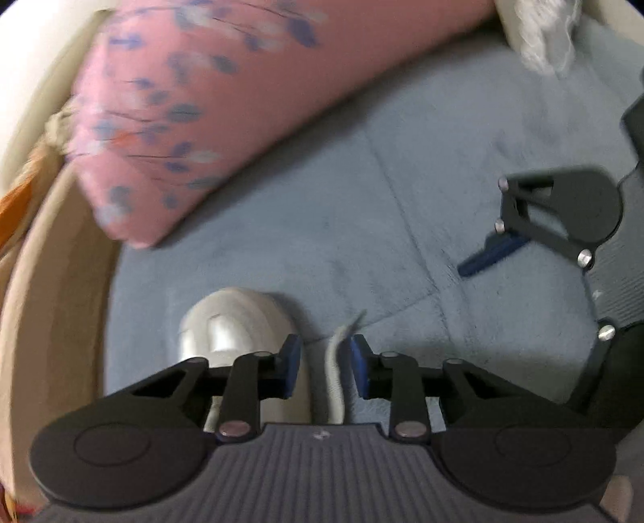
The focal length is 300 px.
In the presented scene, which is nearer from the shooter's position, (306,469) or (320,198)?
(306,469)

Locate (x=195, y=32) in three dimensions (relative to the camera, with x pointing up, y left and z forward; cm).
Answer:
(23.1, 12.3, 19.9)

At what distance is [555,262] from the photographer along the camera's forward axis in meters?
0.160

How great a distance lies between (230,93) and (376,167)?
0.166m

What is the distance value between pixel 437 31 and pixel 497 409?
38.1 centimetres

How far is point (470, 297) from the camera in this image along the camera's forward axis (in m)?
0.193

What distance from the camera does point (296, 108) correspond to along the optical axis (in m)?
0.295

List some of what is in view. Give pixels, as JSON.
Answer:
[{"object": "lace", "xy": [335, 382]}]

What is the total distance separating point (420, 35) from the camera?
0.819 ft

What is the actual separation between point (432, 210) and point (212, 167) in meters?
0.249

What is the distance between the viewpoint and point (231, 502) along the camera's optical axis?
36 millimetres

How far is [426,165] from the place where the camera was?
0.244 m

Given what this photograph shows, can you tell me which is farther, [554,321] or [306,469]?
[554,321]

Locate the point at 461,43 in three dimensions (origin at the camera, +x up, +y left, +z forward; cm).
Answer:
(31.9, -19.4, 29.2)

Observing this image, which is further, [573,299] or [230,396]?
[573,299]

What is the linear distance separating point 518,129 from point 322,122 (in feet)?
0.775

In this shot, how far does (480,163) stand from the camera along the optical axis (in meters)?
0.212

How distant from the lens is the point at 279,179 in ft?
1.096
